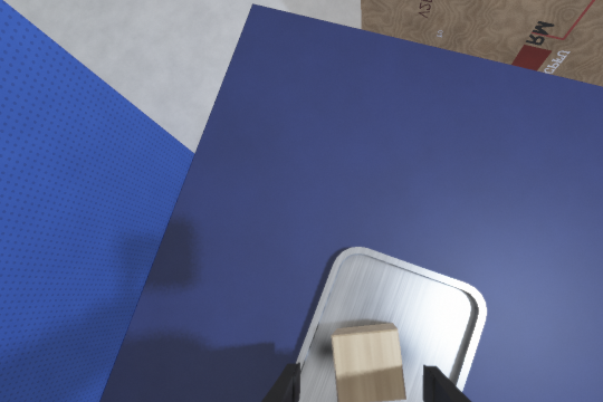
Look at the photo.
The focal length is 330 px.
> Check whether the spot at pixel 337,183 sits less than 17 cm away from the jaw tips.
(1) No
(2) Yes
2
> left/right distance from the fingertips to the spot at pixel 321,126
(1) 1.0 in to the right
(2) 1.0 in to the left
2
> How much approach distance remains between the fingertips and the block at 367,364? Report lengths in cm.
0.6 cm
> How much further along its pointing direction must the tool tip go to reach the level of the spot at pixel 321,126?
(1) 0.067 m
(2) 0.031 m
1
